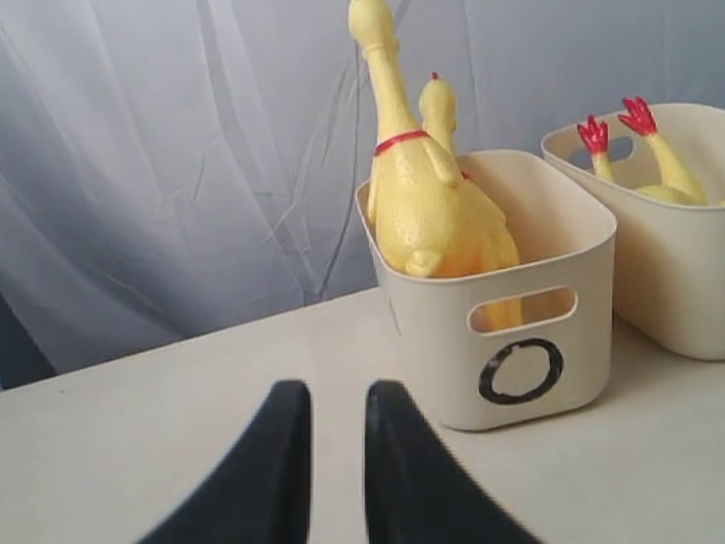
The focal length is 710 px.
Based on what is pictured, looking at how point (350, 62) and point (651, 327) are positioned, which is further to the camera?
point (350, 62)

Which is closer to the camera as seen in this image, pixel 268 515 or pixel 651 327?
pixel 268 515

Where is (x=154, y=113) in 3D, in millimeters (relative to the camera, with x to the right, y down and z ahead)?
(-243, -185, 816)

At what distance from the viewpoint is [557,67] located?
892 mm

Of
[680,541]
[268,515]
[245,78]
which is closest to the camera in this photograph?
[268,515]

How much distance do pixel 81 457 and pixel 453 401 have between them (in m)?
0.328

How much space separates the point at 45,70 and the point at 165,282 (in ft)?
1.017

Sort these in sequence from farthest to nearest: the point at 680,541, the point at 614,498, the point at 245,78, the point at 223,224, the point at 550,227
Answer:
the point at 223,224
the point at 245,78
the point at 550,227
the point at 614,498
the point at 680,541

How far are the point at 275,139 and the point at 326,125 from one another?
0.064 m

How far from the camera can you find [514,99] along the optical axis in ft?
2.944

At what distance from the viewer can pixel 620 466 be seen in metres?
0.524

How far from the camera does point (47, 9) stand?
29.37 inches

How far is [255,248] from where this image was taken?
36.20 inches

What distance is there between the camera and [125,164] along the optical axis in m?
0.847

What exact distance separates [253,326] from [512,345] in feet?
1.097

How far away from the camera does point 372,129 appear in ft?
2.863

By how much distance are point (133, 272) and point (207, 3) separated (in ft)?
1.243

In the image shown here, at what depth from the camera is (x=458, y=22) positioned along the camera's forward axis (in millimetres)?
840

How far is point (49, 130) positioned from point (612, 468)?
688 millimetres

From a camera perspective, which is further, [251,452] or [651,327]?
[651,327]

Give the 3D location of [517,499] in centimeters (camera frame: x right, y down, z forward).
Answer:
(10.7, 15.8, 51.1)

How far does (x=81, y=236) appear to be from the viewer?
926 mm

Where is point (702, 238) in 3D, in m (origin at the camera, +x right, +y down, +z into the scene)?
(0.258, -0.026, 0.557)
